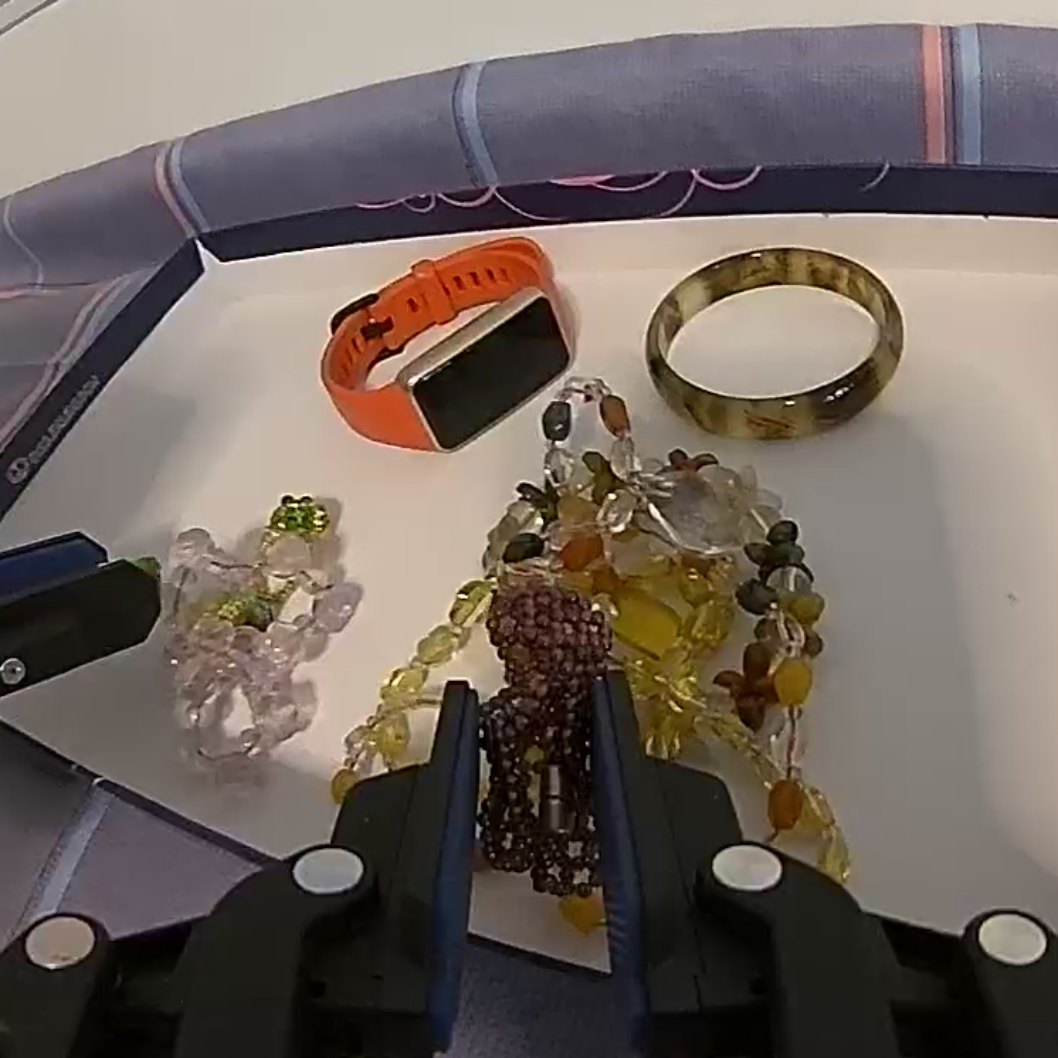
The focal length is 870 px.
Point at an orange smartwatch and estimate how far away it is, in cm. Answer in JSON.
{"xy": [464, 385], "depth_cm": 20.2}
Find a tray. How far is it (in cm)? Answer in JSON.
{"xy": [1007, 538], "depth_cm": 14.8}
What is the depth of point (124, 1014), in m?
0.063
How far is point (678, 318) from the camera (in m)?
0.211
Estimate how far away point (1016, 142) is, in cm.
21.7
